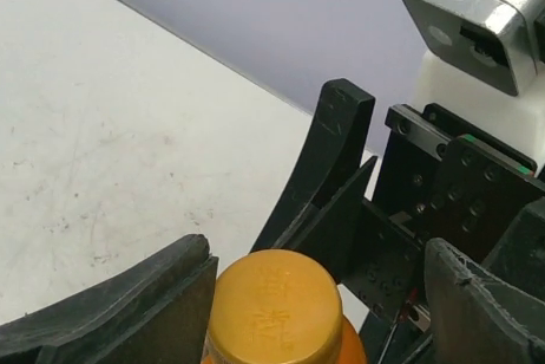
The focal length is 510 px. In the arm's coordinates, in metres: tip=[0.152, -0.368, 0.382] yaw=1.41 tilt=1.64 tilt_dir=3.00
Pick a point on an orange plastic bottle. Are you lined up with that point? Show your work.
Orange plastic bottle: pixel (276, 324)
Spot straight below the gripper: (309, 258)
Offset right in the picture ≈ -0.008 m
Offset up in the picture ≈ -0.022 m
Picture right, in the arm's axes = (cos(yaw), sin(yaw)) = (cos(1.41), sin(1.41)) = (0.160, 0.987)
Picture up, in the arm's axes = (-sin(yaw), cos(yaw)) = (-0.987, 0.160)
Move = offset right × picture right + offset up × picture up = -0.008 × (0.160, 0.987) + (-0.022) × (-0.987, 0.160) = (0.020, -0.011) m
Target = tip + move = (0.152, -0.368) + (0.020, -0.011) = (0.172, -0.379) m
Distance to move = √(0.020² + (-0.011)²) = 0.023 m
Lined up (within 0.02 m)? 0.023 ≥ 0.02, so no
